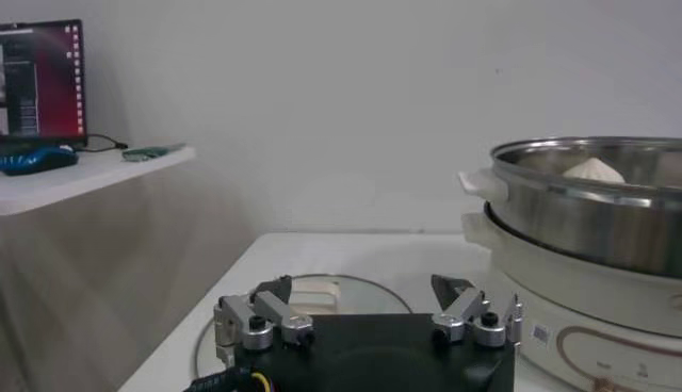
Q1. What distance separates the handle at <484, 185> from the camera (millimeters)? No need to be exact. Tell me briefly.
A1. The range from the camera to the handle at <484, 185> is 379 millimeters.

Q2. Do you know how wide the handle at <484, 185> is (millimeters)? No need to be exact. Tell me briefly.
A2. The estimated width of the handle at <484, 185> is 47 millimeters.

